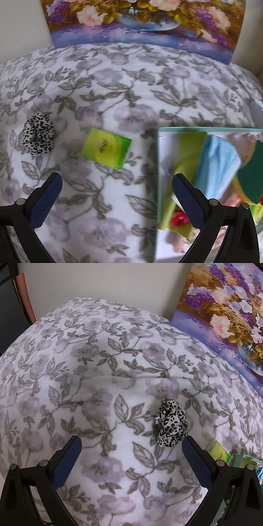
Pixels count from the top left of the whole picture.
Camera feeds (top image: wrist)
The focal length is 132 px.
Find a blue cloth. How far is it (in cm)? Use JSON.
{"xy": [217, 166], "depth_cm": 11.8}
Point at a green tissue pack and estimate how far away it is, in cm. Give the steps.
Pixel: (106, 148)
Endpoints: (85, 141), (126, 155)
Size in pixels = sqrt((126 - 85)^2 + (155 - 141)^2) = 43 px
Physical size ≈ 6.3 cm
Distance from the camera = focal length * physical size / size in pixels = 132 * 6.3 / 43 = 19.3 cm
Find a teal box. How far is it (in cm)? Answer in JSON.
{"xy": [210, 130], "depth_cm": 17.9}
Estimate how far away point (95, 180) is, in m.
0.193
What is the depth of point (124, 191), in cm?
18.3
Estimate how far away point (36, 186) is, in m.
0.193
